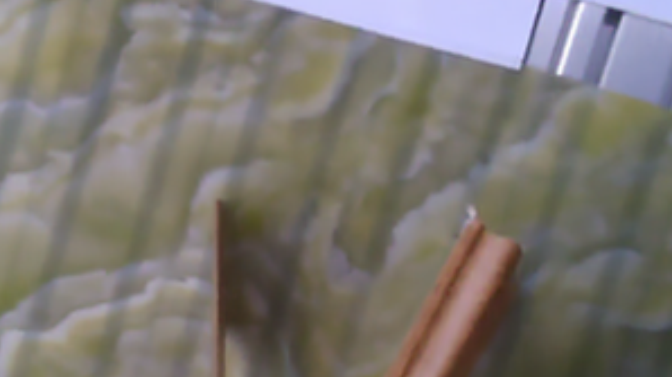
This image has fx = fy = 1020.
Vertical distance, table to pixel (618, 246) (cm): 0.0
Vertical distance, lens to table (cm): 53.1
